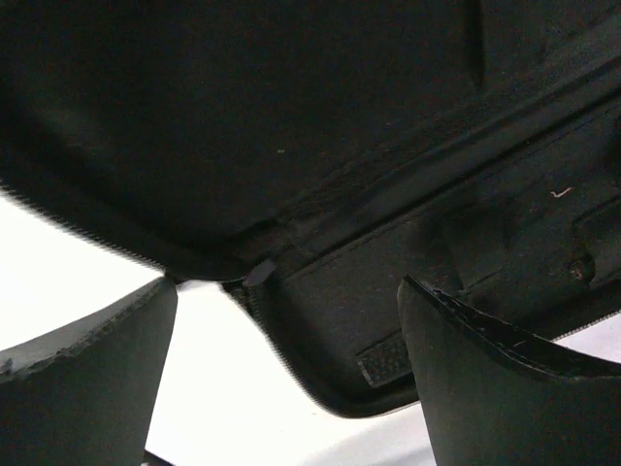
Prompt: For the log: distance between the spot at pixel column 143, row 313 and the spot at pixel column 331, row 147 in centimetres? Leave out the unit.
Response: 6.8

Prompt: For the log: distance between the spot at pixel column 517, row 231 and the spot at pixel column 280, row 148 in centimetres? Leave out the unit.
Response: 10.3

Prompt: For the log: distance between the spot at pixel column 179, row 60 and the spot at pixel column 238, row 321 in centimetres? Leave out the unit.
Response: 11.5

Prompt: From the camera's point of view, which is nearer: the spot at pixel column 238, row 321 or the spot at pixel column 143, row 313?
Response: spot at pixel column 143, row 313

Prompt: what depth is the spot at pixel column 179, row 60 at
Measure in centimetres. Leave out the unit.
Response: 8.0

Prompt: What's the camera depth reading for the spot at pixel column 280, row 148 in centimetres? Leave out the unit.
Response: 10.7

